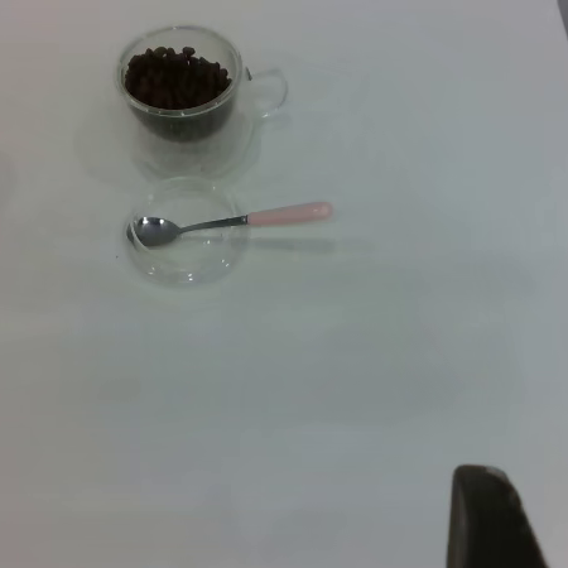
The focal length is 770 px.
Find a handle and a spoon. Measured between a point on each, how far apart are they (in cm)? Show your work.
Handle: pixel (314, 211), depth ≈ 56.0 cm
Spoon: pixel (154, 232), depth ≈ 55.2 cm
Difference across the image ≈ 11.7 cm
Depth difference = 56.0 − 55.2 = 0.8 cm
Distance = √(difference across the image² + depth difference²) = √(11.7² + 0.8²) = 11.7 cm
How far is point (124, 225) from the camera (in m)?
0.555
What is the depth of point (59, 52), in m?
0.628
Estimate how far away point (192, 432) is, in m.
0.486
